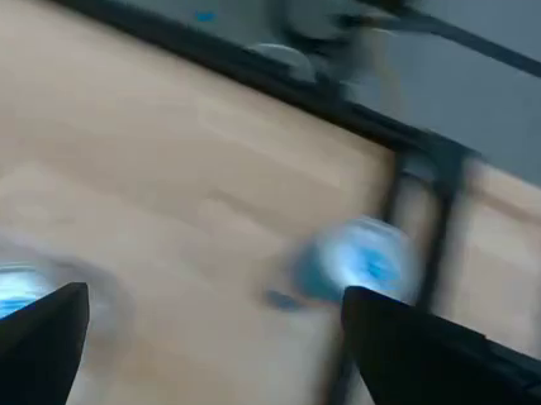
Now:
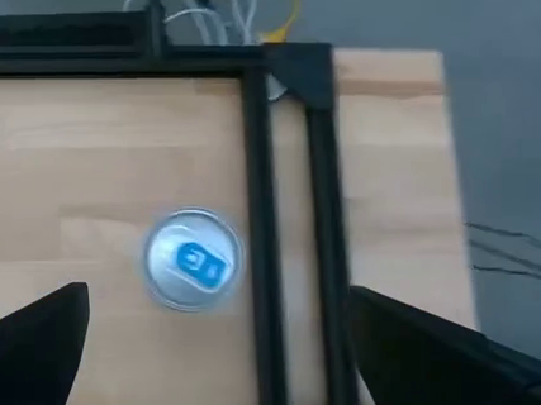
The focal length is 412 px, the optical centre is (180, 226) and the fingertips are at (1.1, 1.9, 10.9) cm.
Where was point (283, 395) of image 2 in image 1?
out of view
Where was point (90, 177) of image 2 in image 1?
[243, 175]
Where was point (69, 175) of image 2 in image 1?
[227, 165]
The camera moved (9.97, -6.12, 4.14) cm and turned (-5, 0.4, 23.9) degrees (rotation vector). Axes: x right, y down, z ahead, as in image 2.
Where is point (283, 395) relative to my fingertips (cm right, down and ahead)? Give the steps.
Same point in image 1: out of view, so can't triangulate
Depth ≈ 30.4 cm
Right of the camera = (x - centre x) * depth / focal length = (283 - 180) * 30.4 / 412 = 7.6 cm
Down from the camera = (y - centre y) * depth / focal length = (395 - 226) * 30.4 / 412 = 12.5 cm
From the fingertips = (right, down, depth) - fingertips = (7.6, 12.5, 30.4) - (1.1, 1.9, 10.9) = (6.5, 10.6, 19.5) cm
Would the fingertips close on that exact spot? no
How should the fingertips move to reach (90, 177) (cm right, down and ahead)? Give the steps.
Same point in image 1: (243, 175)
Lens distortion: small
Corrected for the turn = (243, 175) rotated by (5, -0.4, -23.9) degrees = (207, 118)
Disparity in x = 207 - 90 = 117 px
Pixels from centre = 207 - 180 = 27 px
Depth = (focal length * move right - pixels from centre * move ahead) / disparity = (412 * 9.97 - 27 * 4.14) / 117 = (4107.64 - 111.78) / 117 = 3995.86 / 117 = 34.2 cm
Right of the camera = (x - centre x) * depth / focal length = (90 - 180) * 34.2 / 412 = -7.5 cm
Down from the camera = (y - centre y) * depth / focal length = (177 - 226) * 34.2 / 412 = -4.1 cm
From the fingertips = (right, down, depth) - fingertips = (-7.5, -4.1, 34.2) - (1.1, 1.9, 10.9) = (-8.6, -6.0, 23.3) cm
Would the fingertips close on that exact spot? no
